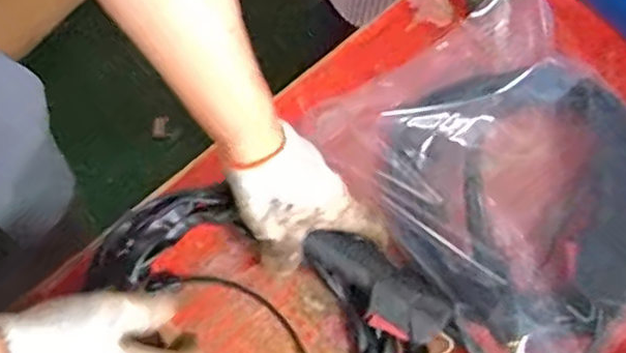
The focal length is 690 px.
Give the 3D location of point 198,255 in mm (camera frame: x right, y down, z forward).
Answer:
(-104, 71, 617)

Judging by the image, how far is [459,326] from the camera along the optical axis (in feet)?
1.968

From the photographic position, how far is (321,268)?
1.995ft

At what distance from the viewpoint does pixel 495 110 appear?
67.0cm

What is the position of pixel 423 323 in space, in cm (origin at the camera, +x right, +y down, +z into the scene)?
(9.0, 12.2, 58.4)

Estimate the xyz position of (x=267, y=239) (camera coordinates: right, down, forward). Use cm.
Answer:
(-3.7, 5.0, 55.4)

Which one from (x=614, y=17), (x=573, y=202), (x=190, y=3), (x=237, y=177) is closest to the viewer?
(x=190, y=3)

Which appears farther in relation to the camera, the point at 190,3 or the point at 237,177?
the point at 237,177

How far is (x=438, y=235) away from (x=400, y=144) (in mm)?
86

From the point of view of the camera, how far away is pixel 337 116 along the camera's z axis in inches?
26.51

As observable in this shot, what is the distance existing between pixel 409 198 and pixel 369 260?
6.5 centimetres

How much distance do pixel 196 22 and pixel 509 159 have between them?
13.65 inches

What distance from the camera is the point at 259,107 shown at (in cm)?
48.9

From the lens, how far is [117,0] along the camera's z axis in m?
0.420

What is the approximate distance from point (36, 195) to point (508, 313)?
410mm

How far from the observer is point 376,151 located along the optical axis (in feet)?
2.028

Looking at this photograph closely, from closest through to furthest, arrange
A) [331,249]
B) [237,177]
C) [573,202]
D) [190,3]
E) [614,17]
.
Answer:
[190,3] < [237,177] < [331,249] < [573,202] < [614,17]

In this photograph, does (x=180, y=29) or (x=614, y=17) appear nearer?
(x=180, y=29)

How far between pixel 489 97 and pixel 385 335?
0.245 meters

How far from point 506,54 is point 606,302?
0.252 m

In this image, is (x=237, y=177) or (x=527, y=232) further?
(x=527, y=232)

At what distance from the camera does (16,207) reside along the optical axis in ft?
1.850

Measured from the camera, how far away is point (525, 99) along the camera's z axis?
68.0cm
